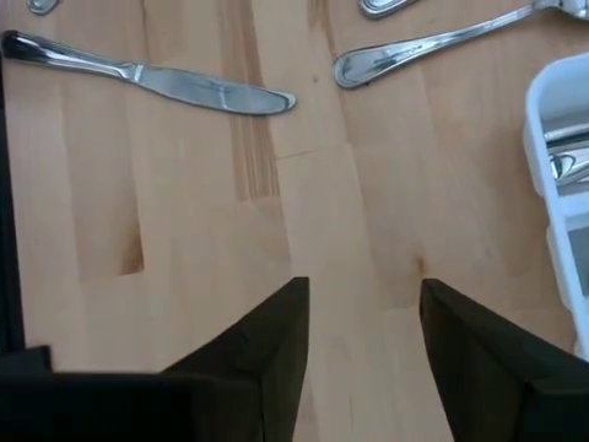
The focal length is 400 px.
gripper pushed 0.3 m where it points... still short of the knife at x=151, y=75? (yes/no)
No
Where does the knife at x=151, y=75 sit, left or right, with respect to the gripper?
Left
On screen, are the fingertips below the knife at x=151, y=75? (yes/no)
Yes
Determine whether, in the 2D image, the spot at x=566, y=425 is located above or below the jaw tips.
Below
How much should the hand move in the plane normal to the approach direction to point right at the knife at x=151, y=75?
Left by 0.125 m, up by 0.055 m
